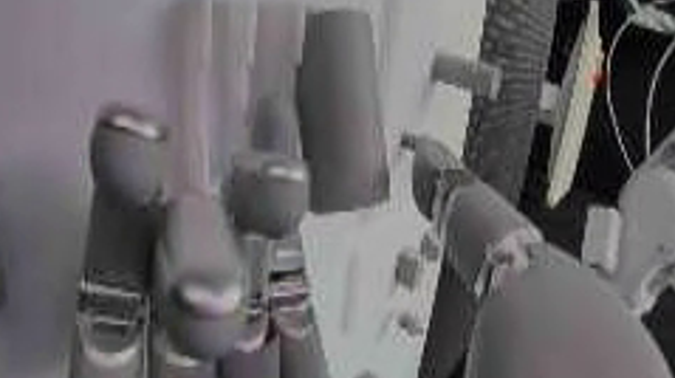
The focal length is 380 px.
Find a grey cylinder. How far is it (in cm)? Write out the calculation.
Position in the image: (334, 83)
Edges: (301, 114), (379, 106)
Size in pixels = √((379 − 301)² + (114 − 106)²) = 78 px
Real size ≈ 2.8 cm
Distance = focal length × real size ÷ size in pixels = 380 × 2.8 ÷ 78 = 13.6 cm
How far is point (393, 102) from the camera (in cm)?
20.8
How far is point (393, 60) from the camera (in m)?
0.200
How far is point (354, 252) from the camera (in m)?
0.230
